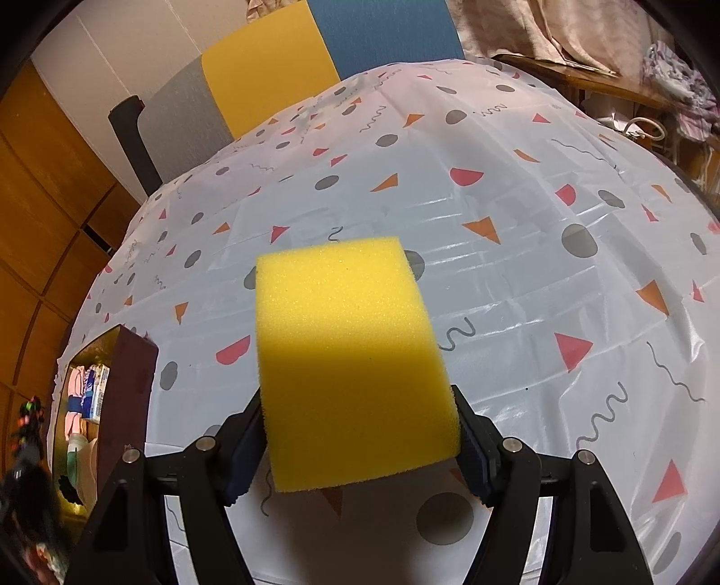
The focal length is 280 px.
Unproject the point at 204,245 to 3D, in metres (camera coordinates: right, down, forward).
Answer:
(-0.202, -0.090, 0.318)

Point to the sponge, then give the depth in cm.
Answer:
(346, 360), 9.5 cm

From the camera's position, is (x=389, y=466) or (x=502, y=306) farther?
(x=502, y=306)

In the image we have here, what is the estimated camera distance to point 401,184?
0.820 ft

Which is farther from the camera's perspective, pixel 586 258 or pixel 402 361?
pixel 586 258

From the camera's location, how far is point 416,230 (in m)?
0.215

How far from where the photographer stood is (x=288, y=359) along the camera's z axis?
0.309ft

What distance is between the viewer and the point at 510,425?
12.4 cm

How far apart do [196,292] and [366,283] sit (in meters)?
0.238

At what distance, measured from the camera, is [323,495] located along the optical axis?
0.443ft

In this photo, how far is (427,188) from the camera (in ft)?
0.770

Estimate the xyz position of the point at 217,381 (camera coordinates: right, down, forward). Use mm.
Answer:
(-114, 54, 198)

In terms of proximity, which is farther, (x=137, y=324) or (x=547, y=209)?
(x=137, y=324)

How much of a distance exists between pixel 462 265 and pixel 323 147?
1.056 feet

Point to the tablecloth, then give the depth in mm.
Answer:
(540, 278), 157 mm

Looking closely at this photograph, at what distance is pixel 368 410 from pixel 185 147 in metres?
1.043

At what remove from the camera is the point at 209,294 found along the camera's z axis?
0.256 metres

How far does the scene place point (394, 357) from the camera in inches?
3.78

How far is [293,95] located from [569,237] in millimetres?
798
